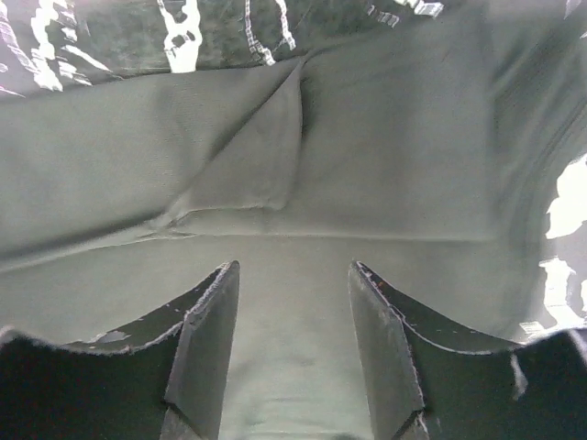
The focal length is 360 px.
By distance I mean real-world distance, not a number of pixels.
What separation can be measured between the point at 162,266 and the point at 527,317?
0.732 ft

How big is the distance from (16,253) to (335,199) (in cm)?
20.0

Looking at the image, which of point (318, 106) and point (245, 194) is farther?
point (245, 194)

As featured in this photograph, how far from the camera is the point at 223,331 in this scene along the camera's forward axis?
4.70 inches

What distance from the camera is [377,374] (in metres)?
0.10

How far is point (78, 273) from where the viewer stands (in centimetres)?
22.5

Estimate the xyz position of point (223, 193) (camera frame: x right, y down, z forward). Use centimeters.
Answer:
(-4.0, -1.6, 19.7)

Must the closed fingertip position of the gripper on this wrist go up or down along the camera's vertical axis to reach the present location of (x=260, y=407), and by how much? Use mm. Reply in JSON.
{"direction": "down", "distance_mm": 115}

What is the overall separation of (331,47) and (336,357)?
185mm

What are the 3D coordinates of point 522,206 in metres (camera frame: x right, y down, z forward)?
(0.119, -0.009, 0.188)

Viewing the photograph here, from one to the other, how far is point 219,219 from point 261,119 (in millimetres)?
61

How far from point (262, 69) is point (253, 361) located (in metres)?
0.18

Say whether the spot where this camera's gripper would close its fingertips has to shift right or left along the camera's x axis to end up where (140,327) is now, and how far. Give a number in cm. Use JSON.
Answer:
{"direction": "left", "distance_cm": 3.5}

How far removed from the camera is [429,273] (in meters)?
0.21

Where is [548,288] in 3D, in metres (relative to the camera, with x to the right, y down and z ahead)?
(0.145, 0.037, 0.206)

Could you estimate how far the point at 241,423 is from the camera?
0.884ft

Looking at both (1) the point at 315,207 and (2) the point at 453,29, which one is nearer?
(2) the point at 453,29

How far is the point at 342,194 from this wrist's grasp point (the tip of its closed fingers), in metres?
0.06

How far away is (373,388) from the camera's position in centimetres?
10.9

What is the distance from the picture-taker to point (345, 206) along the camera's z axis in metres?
0.20

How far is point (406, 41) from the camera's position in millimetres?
162

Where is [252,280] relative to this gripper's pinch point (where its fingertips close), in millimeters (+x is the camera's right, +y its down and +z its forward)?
(-25, 15, 69)

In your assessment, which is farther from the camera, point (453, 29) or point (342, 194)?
point (342, 194)

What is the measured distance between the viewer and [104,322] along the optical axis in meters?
0.24

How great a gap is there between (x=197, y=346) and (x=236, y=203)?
0.382 ft
